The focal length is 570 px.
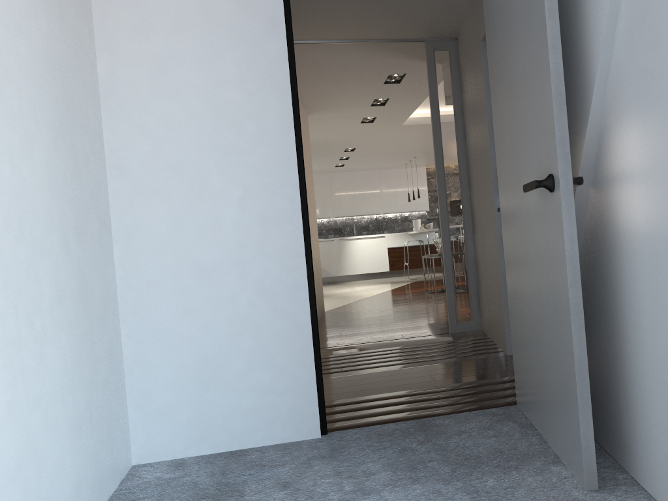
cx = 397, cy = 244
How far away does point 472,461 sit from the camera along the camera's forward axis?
2082 mm

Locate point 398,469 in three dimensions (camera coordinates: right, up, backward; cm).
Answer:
(0, -81, -207)

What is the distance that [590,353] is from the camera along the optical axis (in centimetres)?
215

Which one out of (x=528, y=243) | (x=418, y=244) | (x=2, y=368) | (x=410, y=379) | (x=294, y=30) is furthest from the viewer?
(x=418, y=244)

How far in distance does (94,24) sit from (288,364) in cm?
161

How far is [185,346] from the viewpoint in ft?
7.81

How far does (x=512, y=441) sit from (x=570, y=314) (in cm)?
74

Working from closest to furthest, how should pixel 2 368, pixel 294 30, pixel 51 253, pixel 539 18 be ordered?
pixel 2 368, pixel 51 253, pixel 539 18, pixel 294 30

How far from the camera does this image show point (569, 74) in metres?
1.96

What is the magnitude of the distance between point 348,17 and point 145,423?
3.14m

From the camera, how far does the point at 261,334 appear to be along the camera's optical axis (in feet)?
8.01

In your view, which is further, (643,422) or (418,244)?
(418,244)

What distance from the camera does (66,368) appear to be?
175 cm

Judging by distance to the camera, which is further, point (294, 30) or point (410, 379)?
point (294, 30)

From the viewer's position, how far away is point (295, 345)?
2468 mm

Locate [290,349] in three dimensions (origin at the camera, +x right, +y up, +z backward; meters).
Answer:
(-0.46, -0.45, -2.46)

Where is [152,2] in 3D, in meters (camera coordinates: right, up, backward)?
(-1.01, 1.00, -2.37)

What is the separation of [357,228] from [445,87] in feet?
28.9

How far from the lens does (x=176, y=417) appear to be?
2.37 metres

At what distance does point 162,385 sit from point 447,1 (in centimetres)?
320

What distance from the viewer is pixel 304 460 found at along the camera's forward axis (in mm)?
2227

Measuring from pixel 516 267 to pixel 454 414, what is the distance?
0.75 metres

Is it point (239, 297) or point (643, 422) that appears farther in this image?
point (239, 297)
